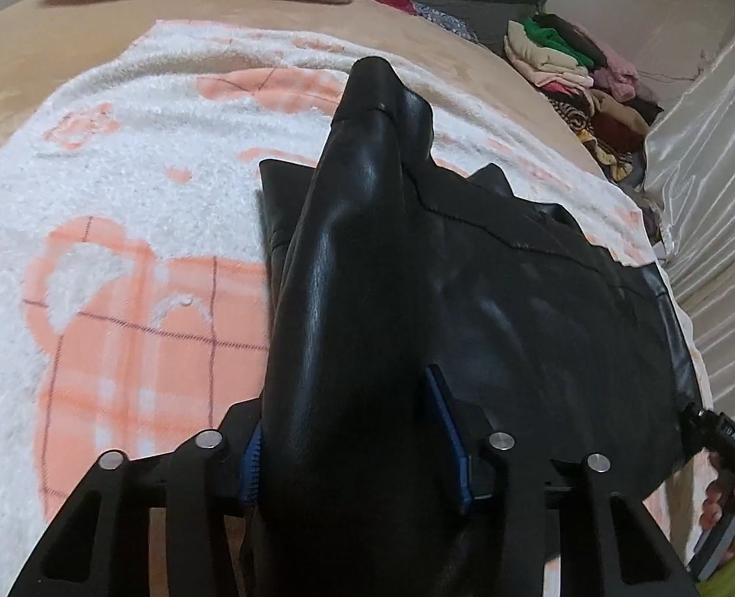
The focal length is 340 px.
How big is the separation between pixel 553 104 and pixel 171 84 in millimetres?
1660

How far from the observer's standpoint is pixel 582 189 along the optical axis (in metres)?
0.549

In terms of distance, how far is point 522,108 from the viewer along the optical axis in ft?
2.420

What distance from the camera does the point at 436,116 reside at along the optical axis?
0.365 metres

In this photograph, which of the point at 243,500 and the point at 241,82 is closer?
the point at 243,500

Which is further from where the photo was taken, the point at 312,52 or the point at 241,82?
the point at 312,52

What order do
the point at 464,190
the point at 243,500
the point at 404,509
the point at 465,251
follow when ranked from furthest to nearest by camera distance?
the point at 464,190 > the point at 465,251 > the point at 404,509 > the point at 243,500

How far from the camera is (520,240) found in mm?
234

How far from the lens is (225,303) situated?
150 mm

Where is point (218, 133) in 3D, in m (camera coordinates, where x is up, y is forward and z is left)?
(0.118, 0.207, 0.106)

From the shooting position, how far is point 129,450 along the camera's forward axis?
0.322 feet

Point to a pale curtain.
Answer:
[731, 174]

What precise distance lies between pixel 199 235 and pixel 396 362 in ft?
0.399

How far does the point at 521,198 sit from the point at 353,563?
0.389 m

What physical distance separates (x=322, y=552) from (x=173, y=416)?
8.1cm

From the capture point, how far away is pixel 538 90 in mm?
1261

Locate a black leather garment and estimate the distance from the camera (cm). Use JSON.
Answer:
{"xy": [465, 286], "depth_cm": 19.0}

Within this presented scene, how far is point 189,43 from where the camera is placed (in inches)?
9.40

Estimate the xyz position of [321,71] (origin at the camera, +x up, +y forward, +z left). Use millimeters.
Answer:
(233, 293, 45)
